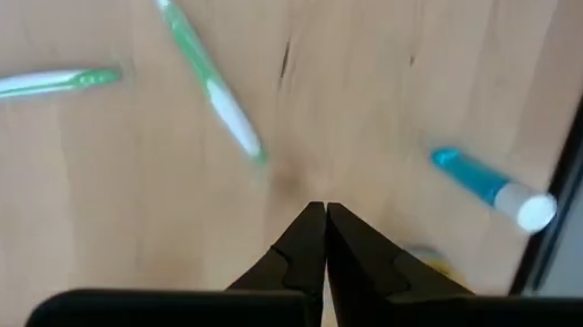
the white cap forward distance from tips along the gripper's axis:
0.080 m
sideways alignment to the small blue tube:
right 0.111 m
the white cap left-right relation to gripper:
right
